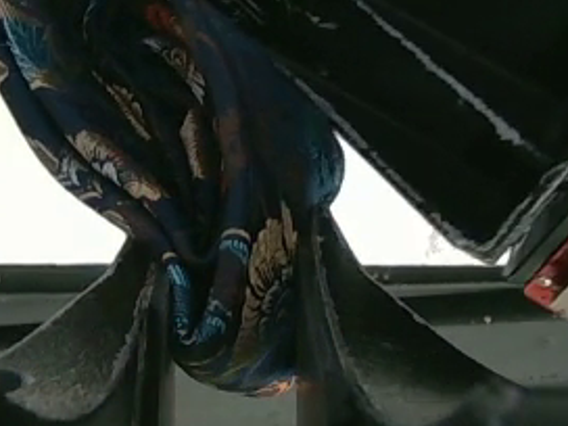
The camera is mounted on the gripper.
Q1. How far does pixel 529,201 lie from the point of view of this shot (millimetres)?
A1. 130 mm

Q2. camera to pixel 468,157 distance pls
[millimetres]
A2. 138 mm

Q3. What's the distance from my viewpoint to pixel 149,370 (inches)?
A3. 3.1 in

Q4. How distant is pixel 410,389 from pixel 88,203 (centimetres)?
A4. 6.6 cm

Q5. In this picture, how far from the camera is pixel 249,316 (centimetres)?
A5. 11.2 cm

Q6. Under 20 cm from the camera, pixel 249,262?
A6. yep

